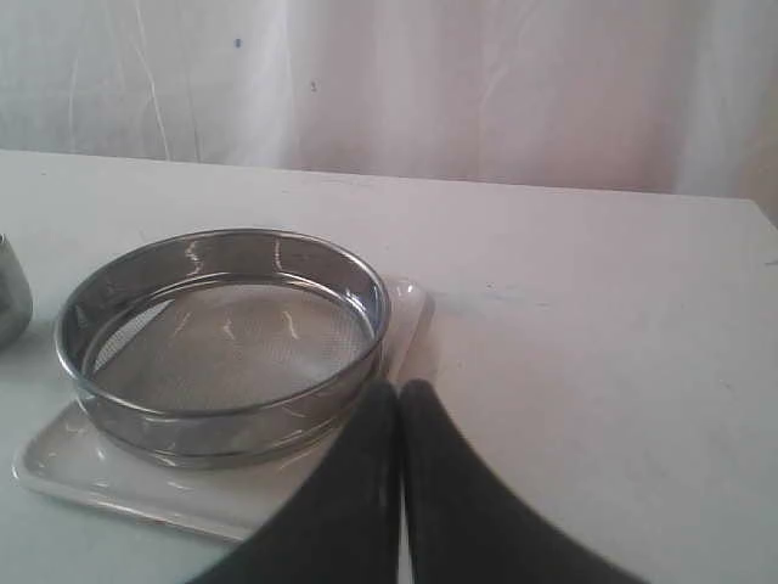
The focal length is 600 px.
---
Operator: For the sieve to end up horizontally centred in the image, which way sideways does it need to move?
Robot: Right.
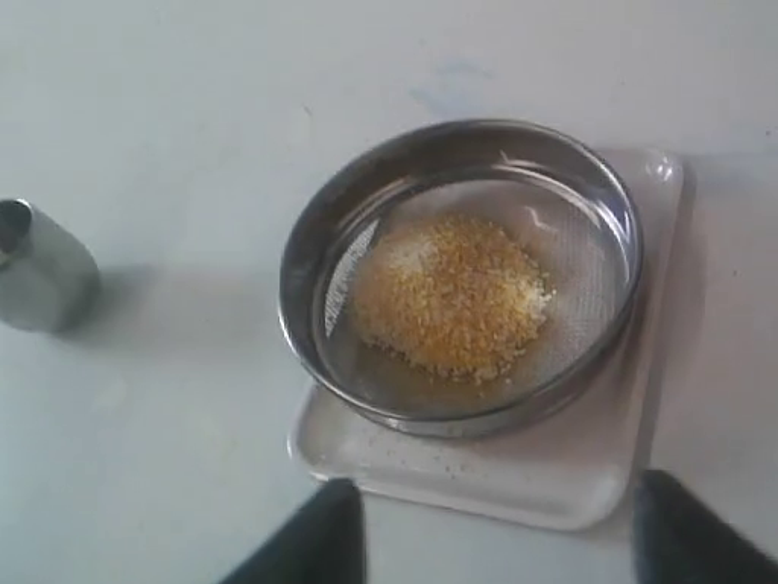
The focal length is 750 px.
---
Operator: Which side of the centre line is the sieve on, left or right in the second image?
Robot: Right.
